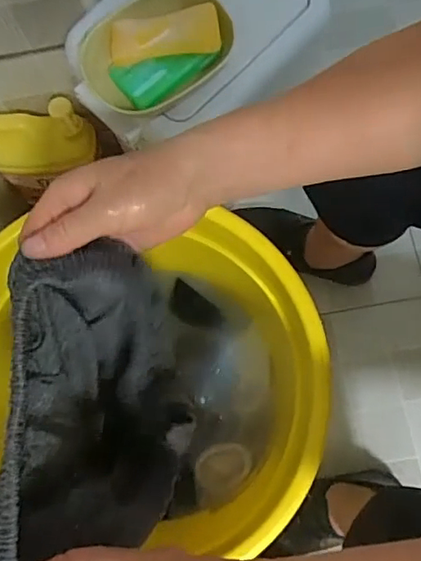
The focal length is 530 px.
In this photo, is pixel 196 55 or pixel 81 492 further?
pixel 196 55

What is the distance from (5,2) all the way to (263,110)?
365 millimetres

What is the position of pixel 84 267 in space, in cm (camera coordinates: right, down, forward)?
(-7.6, -0.8, 32.0)

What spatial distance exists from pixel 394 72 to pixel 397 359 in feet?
1.850

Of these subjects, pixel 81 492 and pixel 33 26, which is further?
pixel 33 26

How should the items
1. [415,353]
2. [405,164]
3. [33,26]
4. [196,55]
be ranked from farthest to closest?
[415,353] → [33,26] → [196,55] → [405,164]

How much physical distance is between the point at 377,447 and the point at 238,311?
304mm

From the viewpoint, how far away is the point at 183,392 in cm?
63.6

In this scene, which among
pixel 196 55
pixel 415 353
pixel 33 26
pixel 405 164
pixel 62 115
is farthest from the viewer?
pixel 415 353

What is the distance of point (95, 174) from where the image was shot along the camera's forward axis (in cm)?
32.3

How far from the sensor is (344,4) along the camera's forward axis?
94.9cm

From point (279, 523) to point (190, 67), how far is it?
41.8 centimetres

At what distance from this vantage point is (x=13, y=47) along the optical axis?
618mm

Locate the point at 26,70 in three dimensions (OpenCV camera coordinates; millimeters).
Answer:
(-230, -262, 661)

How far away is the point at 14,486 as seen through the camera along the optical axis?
0.274 meters

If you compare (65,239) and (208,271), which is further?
(208,271)

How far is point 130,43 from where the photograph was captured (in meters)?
0.507

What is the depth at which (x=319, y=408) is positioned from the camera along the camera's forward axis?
1.568ft

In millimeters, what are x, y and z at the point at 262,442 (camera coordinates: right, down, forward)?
(61, 191, 632)

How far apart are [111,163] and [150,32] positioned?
24.4cm

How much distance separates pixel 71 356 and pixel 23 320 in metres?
0.075

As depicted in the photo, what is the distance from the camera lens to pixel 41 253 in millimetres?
322

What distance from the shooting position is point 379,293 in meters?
0.826
